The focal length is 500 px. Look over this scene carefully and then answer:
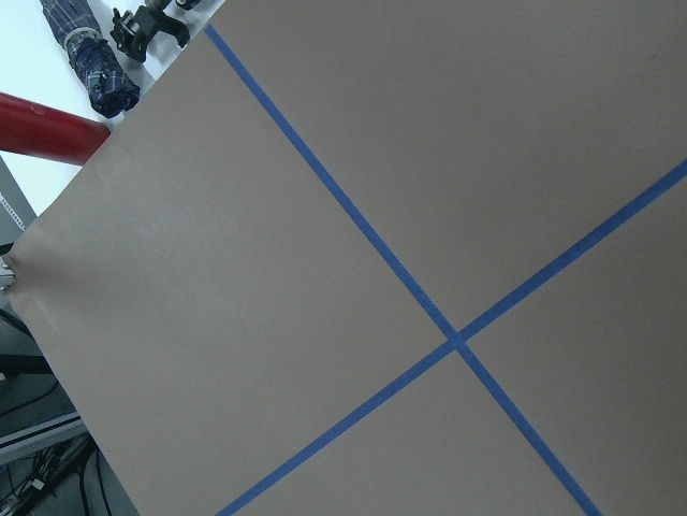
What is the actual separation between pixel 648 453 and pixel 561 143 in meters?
0.25

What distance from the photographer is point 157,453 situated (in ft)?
1.77

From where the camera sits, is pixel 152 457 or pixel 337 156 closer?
pixel 337 156

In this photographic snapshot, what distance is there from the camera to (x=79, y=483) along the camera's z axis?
4.935 feet

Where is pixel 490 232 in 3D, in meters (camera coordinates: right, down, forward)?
(0.124, -0.024, 0.423)

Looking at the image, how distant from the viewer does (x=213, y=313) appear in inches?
20.25

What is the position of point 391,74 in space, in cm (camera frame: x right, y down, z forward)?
(4.3, -16.7, 44.9)

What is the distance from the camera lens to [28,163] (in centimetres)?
71.3

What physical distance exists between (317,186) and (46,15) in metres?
0.49

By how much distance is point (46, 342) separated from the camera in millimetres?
590

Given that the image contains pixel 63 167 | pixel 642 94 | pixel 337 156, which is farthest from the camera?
pixel 63 167

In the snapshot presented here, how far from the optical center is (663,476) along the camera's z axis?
1.254 feet

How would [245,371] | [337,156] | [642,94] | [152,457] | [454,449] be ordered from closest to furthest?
[642,94], [454,449], [337,156], [245,371], [152,457]

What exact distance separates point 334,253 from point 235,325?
12.9cm

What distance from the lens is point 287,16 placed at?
1.582 ft

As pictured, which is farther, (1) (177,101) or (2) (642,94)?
(1) (177,101)

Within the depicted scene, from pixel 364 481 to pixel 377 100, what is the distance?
1.147ft

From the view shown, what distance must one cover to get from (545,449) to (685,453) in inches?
3.93

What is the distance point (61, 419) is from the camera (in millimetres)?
1152

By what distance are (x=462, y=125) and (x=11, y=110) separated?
48.1 cm

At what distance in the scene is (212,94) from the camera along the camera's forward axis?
0.51 m

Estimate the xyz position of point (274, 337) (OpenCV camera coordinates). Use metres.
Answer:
(-0.069, 0.075, 0.491)

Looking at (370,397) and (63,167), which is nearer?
(370,397)
